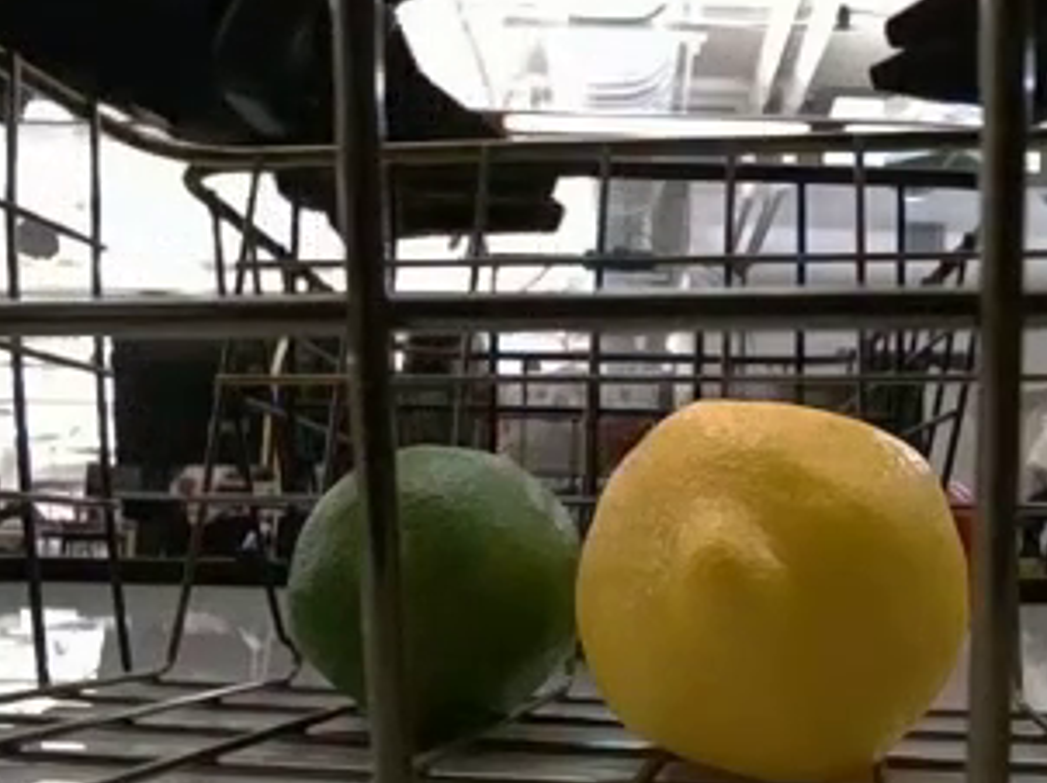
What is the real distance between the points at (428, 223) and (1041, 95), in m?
0.311
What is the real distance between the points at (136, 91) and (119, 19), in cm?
2.4
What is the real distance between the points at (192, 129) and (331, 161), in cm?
7.5
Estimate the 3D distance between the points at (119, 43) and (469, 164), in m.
0.129
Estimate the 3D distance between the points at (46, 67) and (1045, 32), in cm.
37.1
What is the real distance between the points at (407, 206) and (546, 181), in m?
0.072
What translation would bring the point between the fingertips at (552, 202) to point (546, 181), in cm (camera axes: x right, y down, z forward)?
-0.1, -0.3, -2.2
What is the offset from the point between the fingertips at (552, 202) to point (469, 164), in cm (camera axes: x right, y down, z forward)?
-2.6, -0.7, -3.0
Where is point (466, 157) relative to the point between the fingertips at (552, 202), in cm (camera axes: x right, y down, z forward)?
-2.7, -0.9, -3.0
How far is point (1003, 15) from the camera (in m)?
0.441
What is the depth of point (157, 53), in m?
0.392
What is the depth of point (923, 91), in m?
0.510
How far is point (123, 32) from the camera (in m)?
0.391
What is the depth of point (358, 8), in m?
0.426
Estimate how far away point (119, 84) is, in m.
0.401
